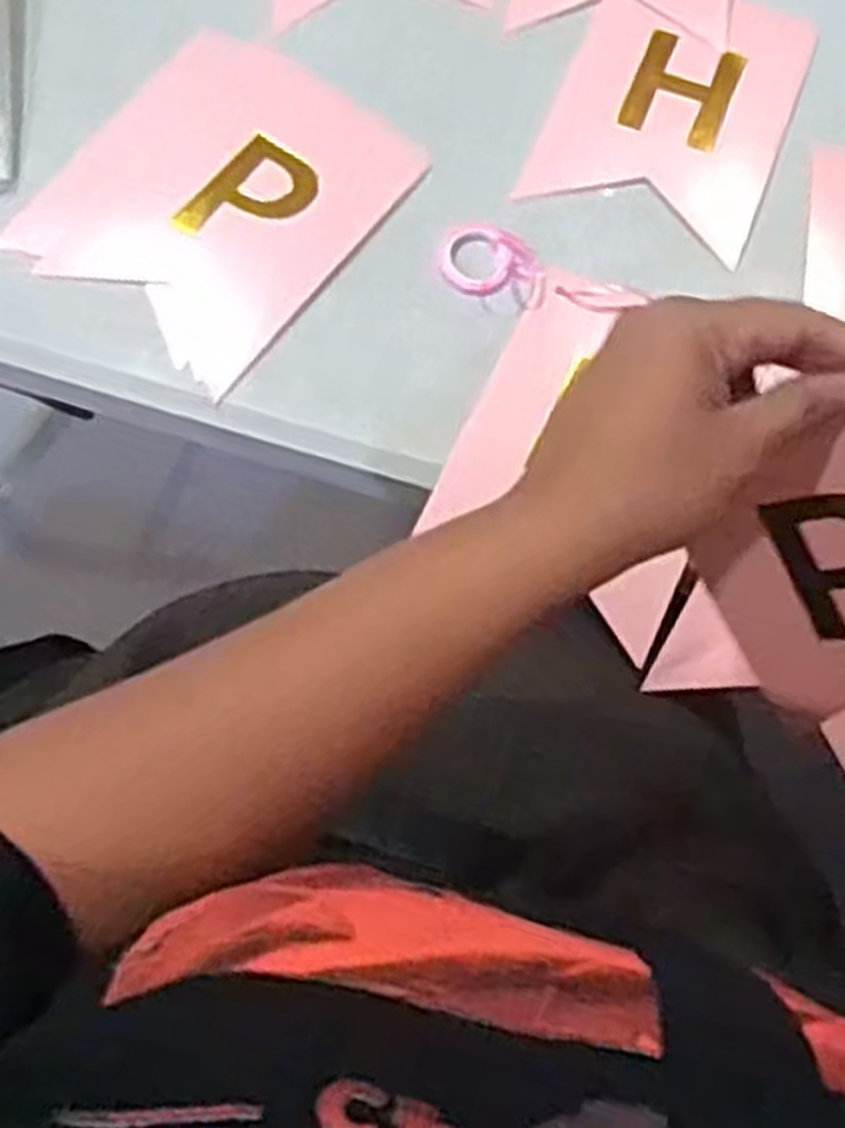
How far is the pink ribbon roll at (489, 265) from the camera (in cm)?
58.0
